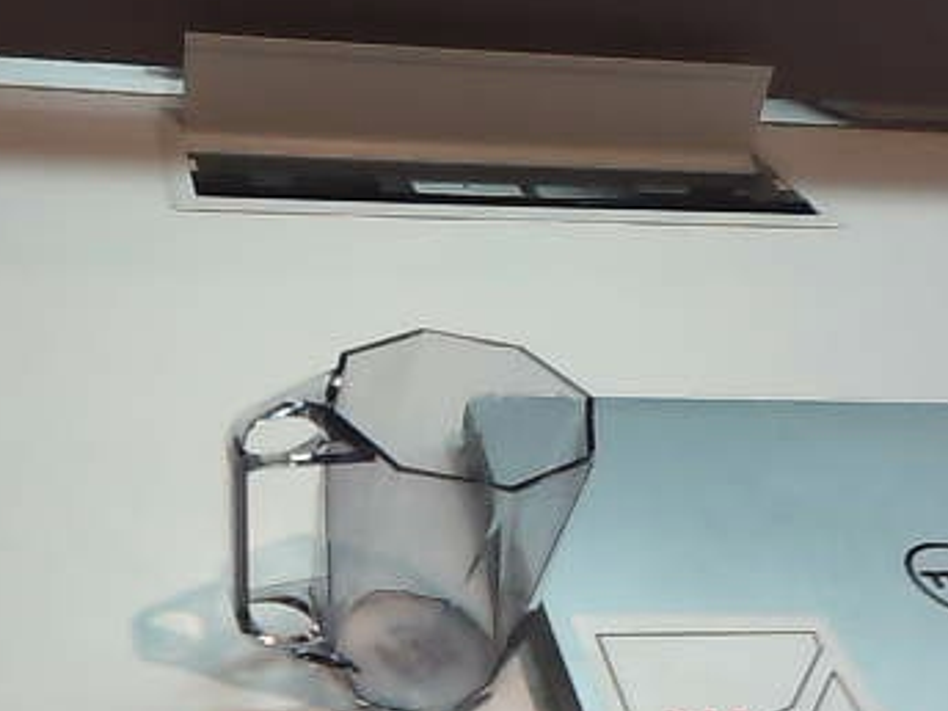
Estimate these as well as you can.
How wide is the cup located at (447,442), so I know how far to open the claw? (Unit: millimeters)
98 mm.
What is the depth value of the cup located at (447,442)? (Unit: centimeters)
39.6 cm.
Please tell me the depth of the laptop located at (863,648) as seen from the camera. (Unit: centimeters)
41.9 cm.
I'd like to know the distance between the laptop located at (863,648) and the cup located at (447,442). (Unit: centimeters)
15.8 cm.
